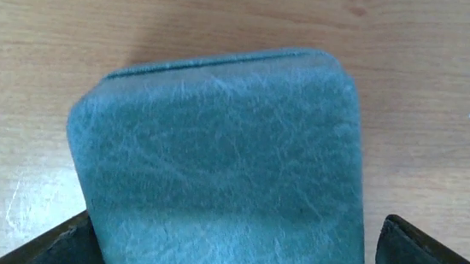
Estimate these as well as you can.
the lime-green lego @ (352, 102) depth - no lime-green lego in this image
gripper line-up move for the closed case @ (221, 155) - 0.00 m left, then 0.03 m up
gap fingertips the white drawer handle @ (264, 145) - no white drawer handle visible
